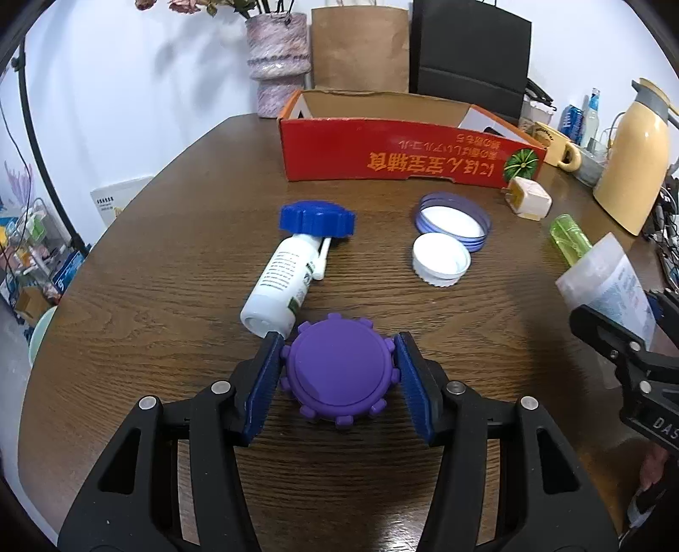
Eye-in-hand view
Query: Need to know if the point at (283, 333) is further from the camera than the point at (522, 121).
Result: No.
Query: Are the camera and the point at (403, 403) separated by more than 6 cm?
Result: Yes.
Query: How far back from the lens is the point at (275, 280) (cm)? Roughly is fine.
Result: About 14 cm.
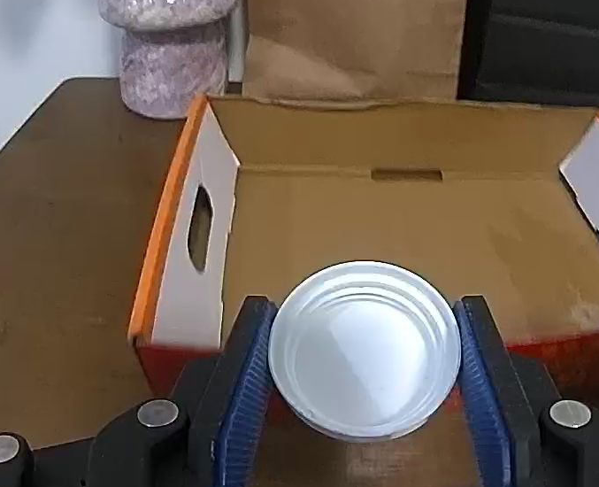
Query: Need to know if the point at (138, 241) is further from the camera than the point at (57, 372).
Result: Yes.
Query: Are the camera and the point at (352, 112) separated by more than 20 cm?
Result: Yes.
Query: How far back from the lens is the point at (577, 81) (cm)? Roughly is fine.
Result: About 43 cm.
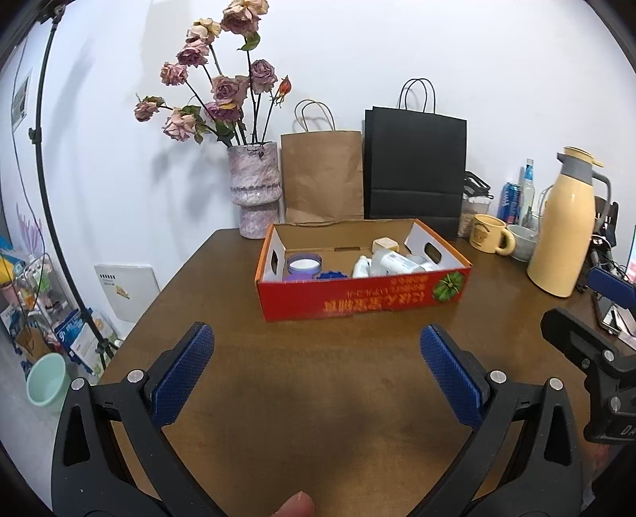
Query: Need to know if the point at (285, 141) is further from the camera than the point at (180, 273).
Result: Yes.
Query: Are the camera and the point at (161, 308) separated by more than 50 cm?
Result: No.
Query: How far back from the lens is the point at (155, 173) (cm)? Roughly is fine.
Result: About 64 cm.
